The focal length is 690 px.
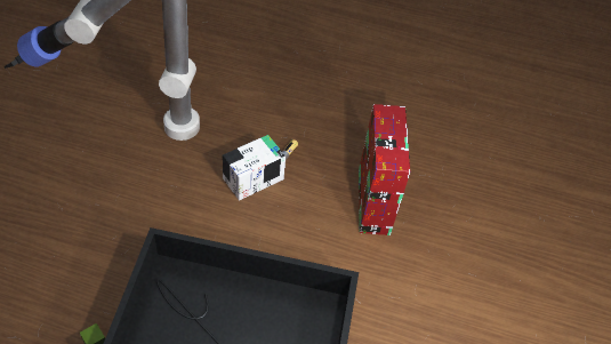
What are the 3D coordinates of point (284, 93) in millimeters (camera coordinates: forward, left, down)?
(1655, 50, -188)

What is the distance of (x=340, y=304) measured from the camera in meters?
1.308

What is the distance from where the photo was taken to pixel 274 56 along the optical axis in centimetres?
173.4

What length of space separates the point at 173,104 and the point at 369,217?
1.582ft

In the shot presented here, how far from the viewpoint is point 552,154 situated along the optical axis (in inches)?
62.84

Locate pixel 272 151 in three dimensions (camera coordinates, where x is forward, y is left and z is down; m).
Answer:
(1.432, 0.069, -0.042)

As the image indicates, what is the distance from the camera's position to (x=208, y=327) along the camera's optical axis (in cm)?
125.4

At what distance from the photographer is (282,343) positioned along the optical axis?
4.092 feet

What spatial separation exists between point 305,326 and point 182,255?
273 mm

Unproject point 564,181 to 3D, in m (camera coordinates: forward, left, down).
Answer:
(1.550, -0.561, 0.020)

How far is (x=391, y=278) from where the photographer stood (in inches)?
53.43

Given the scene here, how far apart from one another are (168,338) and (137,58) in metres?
0.760

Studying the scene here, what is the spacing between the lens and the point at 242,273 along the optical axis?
1.331 metres

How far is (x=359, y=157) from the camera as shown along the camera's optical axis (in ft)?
5.073

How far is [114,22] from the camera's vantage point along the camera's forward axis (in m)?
1.772

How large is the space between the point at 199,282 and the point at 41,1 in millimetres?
969
